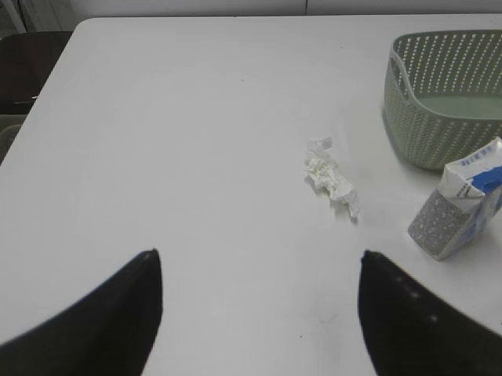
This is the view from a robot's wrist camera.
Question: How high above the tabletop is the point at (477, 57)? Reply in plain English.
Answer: It's 5.3 cm up.

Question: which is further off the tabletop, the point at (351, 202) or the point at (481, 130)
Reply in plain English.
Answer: It's the point at (481, 130).

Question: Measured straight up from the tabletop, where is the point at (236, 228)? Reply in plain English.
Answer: Its height is 0.0 cm.

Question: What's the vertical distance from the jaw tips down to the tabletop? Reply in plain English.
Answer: The drop is 22.9 cm.

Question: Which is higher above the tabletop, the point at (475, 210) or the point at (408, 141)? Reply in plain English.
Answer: The point at (475, 210) is higher.

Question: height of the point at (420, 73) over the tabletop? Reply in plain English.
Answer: It's 3.1 cm up.

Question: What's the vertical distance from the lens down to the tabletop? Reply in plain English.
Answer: It's 34.2 cm up.

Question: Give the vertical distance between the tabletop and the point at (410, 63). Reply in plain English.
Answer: It's 4.7 cm up.

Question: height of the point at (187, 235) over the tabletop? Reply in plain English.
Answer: It's 0.0 cm up.

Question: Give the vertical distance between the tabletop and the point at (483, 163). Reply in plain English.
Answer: Its height is 10.1 cm.

